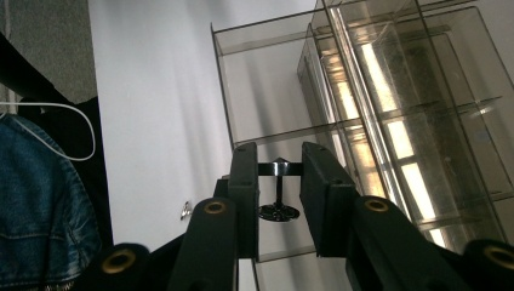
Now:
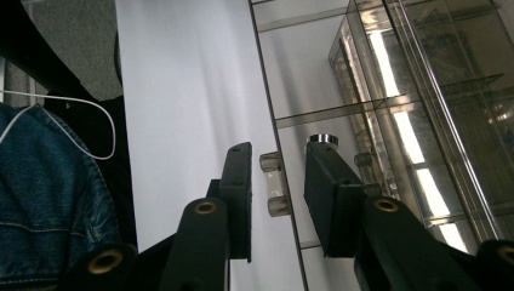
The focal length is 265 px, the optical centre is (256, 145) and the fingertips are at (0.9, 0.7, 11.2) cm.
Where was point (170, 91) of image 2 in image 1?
[144, 104]
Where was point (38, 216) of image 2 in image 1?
[15, 223]
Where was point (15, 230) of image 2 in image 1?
out of view
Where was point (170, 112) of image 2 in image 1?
[144, 124]
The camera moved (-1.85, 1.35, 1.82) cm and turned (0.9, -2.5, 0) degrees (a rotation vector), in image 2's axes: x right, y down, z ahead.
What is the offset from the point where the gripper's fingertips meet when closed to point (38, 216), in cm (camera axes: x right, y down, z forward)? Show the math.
Match in image 1: (15, 223)
Lens distortion: small
Corrected for the turn = (15, 223) rotated by (-0.9, 2.5, 0) degrees = (34, 225)
Parallax in y = 225 − 216 = 9 px, too small to triangulate
Depth ≈ 24.4 cm
Right of the camera ≈ -20.4 cm
Down from the camera ≈ 6.6 cm
From the fingertips = (right, down, depth) − fingertips = (-20.4, 6.6, 24.4) − (0.9, 0.7, 11.2) = (-21.3, 5.9, 13.2) cm
Between the fingers? no
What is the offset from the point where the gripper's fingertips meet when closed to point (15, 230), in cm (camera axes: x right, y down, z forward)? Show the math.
Match in image 1: out of view, so can't triangulate
Depth ≈ 21.9 cm
Right of the camera ≈ -20.2 cm
Down from the camera ≈ 7.2 cm
From the fingertips = (right, down, depth) − fingertips = (-20.2, 7.2, 21.9) − (0.9, 0.7, 11.2) = (-21.1, 6.5, 10.7) cm
Between the fingers? no
